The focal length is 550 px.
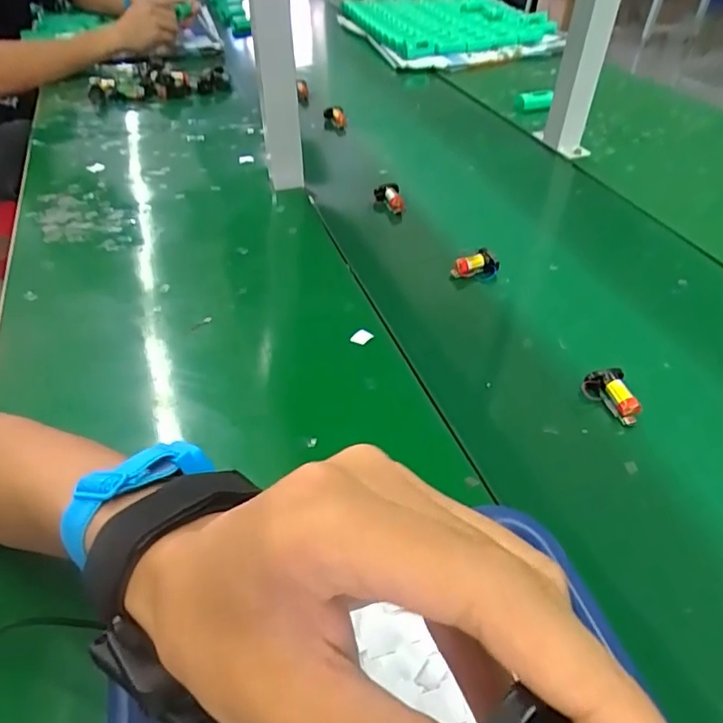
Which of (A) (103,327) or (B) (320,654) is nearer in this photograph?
(B) (320,654)

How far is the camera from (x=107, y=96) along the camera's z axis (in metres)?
0.936

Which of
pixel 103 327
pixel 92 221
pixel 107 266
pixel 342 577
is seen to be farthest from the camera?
pixel 92 221

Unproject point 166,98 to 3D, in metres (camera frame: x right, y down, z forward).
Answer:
(-0.351, -0.475, 0.990)

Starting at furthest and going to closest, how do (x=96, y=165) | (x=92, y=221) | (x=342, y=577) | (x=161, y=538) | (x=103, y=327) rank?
1. (x=96, y=165)
2. (x=92, y=221)
3. (x=103, y=327)
4. (x=161, y=538)
5. (x=342, y=577)

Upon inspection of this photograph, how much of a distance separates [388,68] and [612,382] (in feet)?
3.002

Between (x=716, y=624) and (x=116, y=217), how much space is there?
69.3 cm

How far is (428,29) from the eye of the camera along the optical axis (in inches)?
48.46

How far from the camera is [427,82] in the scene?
3.801 ft

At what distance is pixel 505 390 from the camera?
1.046 metres

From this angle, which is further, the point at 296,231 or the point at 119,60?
the point at 119,60

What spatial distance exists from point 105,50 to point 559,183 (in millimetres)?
1011

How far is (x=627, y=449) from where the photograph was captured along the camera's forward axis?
0.434 metres

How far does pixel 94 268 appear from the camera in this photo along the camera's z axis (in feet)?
1.888

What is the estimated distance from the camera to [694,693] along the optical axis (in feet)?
1.218

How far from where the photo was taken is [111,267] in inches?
22.68

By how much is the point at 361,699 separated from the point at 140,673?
0.102 metres

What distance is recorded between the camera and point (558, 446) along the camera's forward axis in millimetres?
441

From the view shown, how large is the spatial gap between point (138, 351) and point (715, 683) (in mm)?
502

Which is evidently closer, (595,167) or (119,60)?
(595,167)

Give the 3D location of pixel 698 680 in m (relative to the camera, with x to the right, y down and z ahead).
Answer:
(0.229, 0.217, 0.374)

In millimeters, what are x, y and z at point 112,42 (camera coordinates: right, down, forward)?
(-527, -674, 1163)

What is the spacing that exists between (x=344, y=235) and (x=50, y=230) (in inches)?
16.74
